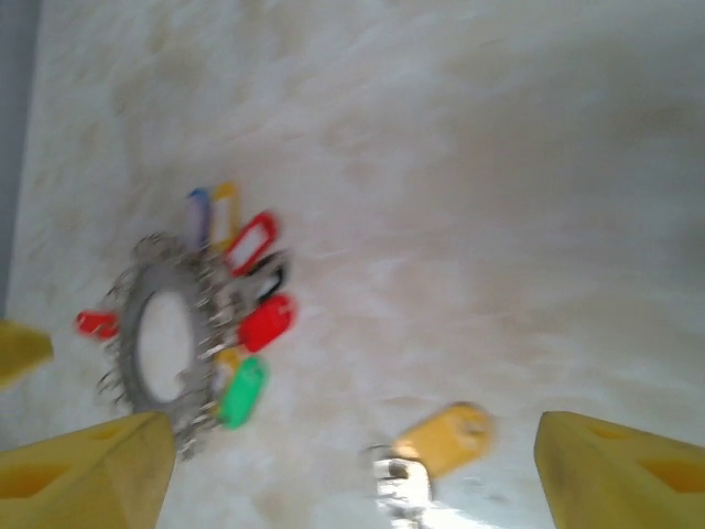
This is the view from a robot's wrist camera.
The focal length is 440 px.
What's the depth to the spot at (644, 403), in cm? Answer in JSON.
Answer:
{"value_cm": 14.3}
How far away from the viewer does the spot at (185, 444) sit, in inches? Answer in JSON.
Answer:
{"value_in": 11.7}
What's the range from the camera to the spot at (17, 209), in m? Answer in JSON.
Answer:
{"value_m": 0.630}
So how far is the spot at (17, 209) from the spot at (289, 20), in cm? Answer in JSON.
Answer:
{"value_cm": 58.1}
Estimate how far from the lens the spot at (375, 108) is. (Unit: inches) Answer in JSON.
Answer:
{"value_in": 8.8}
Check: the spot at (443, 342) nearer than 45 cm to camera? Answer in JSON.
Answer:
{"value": true}
